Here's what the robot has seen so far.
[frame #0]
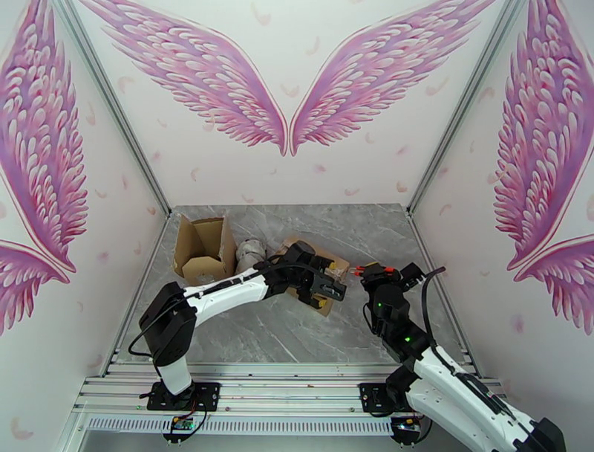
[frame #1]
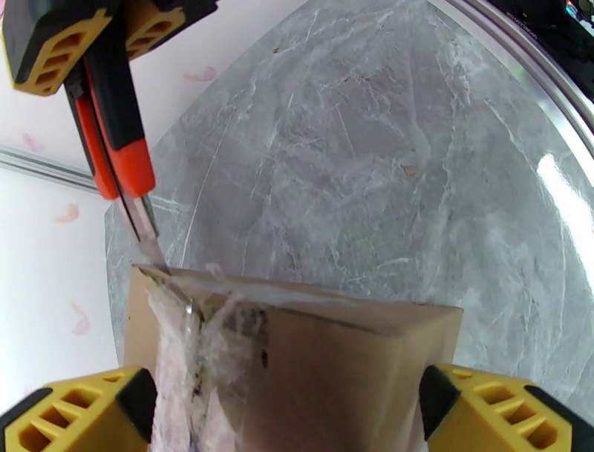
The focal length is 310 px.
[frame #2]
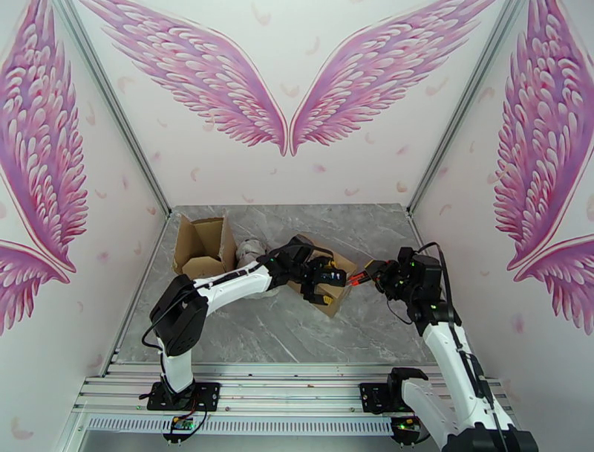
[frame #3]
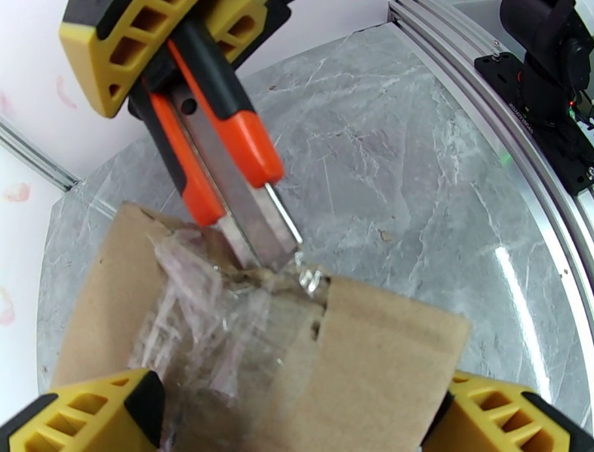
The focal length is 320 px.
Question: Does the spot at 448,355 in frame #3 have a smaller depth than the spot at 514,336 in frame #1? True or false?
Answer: true

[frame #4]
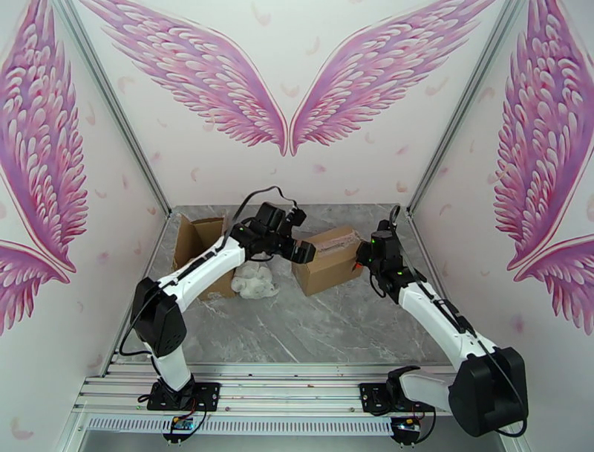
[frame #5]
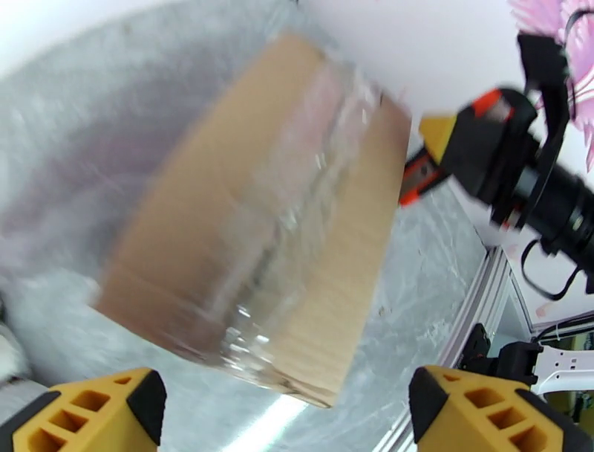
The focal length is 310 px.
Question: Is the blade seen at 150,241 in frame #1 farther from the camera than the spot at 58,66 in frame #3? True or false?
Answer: false

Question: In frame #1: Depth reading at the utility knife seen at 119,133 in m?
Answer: 0.087

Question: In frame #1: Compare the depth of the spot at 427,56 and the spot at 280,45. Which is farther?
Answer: spot at 280,45

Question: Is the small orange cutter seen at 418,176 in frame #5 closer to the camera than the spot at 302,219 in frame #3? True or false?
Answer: true

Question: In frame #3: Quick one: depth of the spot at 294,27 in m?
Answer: 0.417

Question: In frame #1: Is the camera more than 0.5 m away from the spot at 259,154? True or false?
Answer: false

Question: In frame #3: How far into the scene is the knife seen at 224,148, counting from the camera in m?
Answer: 0.084

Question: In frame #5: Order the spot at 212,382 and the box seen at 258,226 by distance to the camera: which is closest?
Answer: box seen at 258,226

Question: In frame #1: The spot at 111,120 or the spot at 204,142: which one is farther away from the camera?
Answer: spot at 204,142

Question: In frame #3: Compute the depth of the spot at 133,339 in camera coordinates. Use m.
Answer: 0.094

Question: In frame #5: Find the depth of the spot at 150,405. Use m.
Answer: 0.079

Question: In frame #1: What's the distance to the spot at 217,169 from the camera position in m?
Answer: 0.378

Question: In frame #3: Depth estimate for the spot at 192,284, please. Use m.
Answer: 0.093

